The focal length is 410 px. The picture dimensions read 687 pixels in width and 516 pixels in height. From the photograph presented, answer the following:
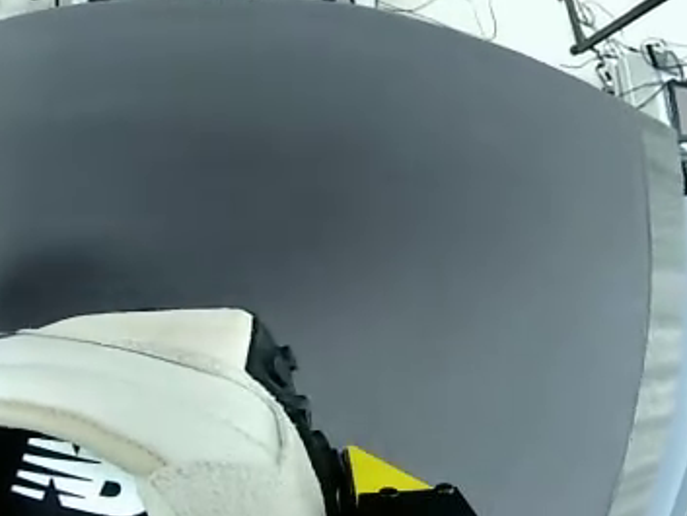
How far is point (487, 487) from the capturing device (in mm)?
380

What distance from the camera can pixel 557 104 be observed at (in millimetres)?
430

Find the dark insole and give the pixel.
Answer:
(67, 485)

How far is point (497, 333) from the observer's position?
0.390 m

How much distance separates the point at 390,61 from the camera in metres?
0.383

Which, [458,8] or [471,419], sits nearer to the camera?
[471,419]

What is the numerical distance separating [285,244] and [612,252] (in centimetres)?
39.5

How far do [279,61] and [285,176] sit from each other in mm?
117

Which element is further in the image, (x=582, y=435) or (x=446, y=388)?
(x=582, y=435)

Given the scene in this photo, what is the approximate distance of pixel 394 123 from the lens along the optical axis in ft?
1.243

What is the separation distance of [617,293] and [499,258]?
0.198 meters

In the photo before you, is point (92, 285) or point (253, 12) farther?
point (253, 12)

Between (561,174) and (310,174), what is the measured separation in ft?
0.948

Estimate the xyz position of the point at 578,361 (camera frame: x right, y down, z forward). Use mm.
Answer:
(278, 114, 414)

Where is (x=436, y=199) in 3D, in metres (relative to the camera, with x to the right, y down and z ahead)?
(0.089, -0.056, 0.383)

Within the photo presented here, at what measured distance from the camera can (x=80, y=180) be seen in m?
0.312

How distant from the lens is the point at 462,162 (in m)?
0.392

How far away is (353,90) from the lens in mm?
372
